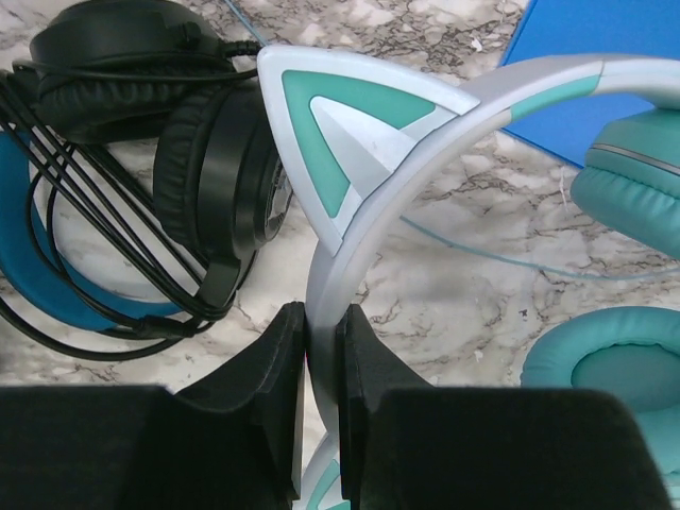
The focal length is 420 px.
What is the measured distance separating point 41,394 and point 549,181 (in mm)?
324

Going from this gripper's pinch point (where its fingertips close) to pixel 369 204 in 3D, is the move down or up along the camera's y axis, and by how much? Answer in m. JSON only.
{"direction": "up", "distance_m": 0.034}

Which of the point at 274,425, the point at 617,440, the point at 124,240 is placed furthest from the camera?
the point at 124,240

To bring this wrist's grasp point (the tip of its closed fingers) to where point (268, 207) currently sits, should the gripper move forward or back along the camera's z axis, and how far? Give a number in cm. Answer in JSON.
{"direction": "forward", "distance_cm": 6.9}

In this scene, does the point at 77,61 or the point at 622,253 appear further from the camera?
the point at 622,253

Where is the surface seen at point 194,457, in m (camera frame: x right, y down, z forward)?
(-0.016, 0.022, 0.046)

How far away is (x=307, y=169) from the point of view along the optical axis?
111 mm

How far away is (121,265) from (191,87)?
158 millimetres

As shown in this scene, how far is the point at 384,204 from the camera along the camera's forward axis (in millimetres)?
109

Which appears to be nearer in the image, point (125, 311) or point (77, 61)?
point (77, 61)

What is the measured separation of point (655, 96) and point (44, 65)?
9.38 inches

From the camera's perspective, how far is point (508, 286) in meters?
0.312

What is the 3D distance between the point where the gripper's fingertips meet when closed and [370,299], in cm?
16.4

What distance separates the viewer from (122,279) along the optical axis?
30.1cm

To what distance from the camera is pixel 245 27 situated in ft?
0.903

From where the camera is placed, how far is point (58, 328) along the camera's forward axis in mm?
305

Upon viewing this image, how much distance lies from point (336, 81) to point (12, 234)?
0.849 feet

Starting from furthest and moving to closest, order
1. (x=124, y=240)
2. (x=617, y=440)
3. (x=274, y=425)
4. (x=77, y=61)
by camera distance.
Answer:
(x=124, y=240) > (x=77, y=61) > (x=274, y=425) > (x=617, y=440)

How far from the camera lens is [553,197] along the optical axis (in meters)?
0.301

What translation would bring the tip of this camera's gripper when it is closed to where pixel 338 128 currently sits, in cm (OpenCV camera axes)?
(0.5, -5.3, -4.3)

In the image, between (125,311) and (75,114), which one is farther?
(125,311)

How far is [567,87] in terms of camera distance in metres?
0.099

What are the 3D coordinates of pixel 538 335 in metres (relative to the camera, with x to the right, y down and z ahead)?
(0.150, 0.058, 0.319)

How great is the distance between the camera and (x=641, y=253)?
31.1cm

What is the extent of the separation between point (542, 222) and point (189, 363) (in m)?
0.283

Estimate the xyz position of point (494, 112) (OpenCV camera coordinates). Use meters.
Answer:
(0.036, -0.035, 0.099)

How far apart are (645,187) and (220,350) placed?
279 mm
